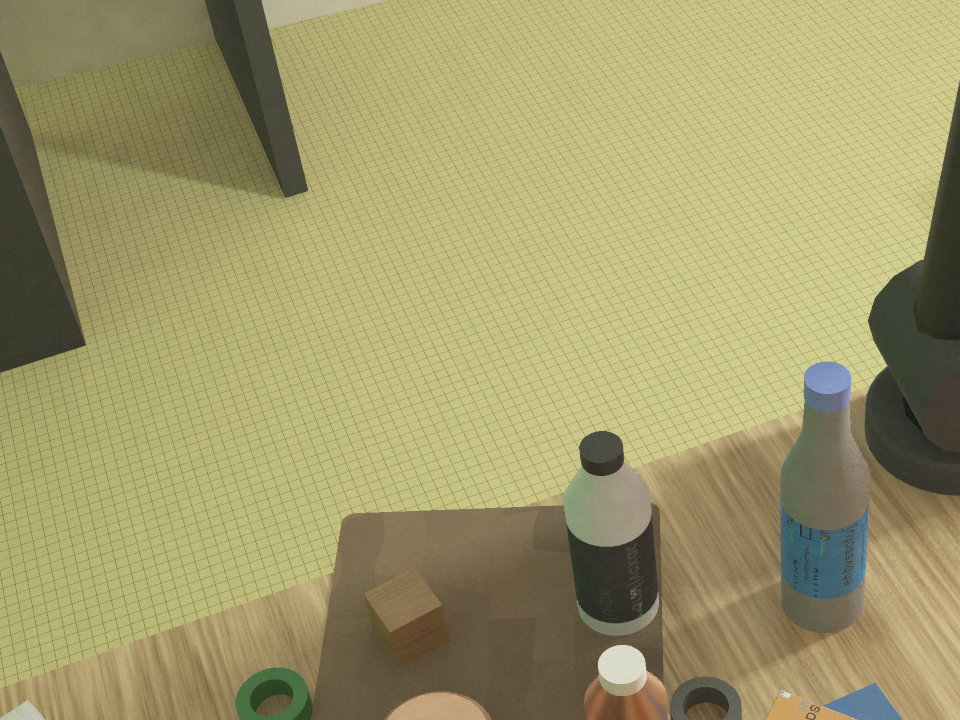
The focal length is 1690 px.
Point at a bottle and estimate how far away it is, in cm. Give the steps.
Pixel: (611, 539)
Opposite edges: (568, 538), (652, 527)
Size in the image = √((652 − 568)² + (538 − 527)²) = 85 px
Actual size ≈ 6.0 cm
Distance from the camera = focal length × actual size ÷ size in the image = 1690 × 6.0 ÷ 85 = 119.3 cm
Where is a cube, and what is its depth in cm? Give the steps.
Pixel: (407, 617)
Opposite edges: (388, 581), (426, 652)
Size in the image = √((426 − 388)² + (652 − 581)²) = 81 px
Actual size ≈ 6.0 cm
Distance from the camera = focal length × actual size ÷ size in the image = 1690 × 6.0 ÷ 81 = 125.2 cm
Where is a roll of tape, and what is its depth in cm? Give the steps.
Pixel: (271, 687)
Opposite edges: (237, 693), (308, 693)
Size in the image = 308 − 237 = 71 px
Actual size ≈ 5.3 cm
Distance from the camera = focal length × actual size ÷ size in the image = 1690 × 5.3 ÷ 71 = 126.2 cm
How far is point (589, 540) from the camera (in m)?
1.173
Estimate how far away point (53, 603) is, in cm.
232.4
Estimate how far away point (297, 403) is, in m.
2.551
